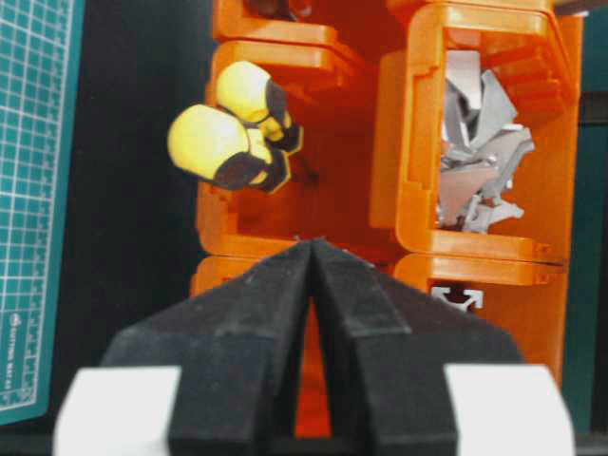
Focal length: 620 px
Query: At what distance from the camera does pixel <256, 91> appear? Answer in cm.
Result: 25 centimetres.
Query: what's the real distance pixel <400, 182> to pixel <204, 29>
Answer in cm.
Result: 32 centimetres.
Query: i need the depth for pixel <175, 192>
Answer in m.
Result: 0.49 metres.
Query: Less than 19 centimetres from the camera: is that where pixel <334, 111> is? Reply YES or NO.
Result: NO.
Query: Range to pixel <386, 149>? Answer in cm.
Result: 27 centimetres.
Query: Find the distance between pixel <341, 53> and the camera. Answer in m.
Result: 0.30 metres.
